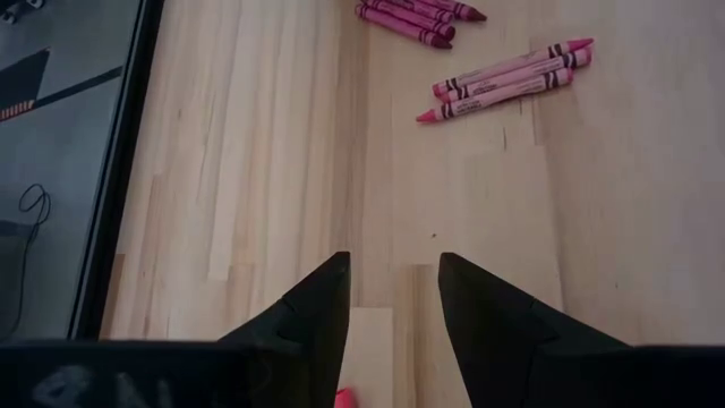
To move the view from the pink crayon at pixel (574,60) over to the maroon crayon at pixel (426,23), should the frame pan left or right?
Left
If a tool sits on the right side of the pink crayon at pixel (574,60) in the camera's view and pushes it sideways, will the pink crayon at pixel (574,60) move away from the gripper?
No
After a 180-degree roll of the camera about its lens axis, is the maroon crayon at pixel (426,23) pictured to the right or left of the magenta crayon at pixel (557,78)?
Right
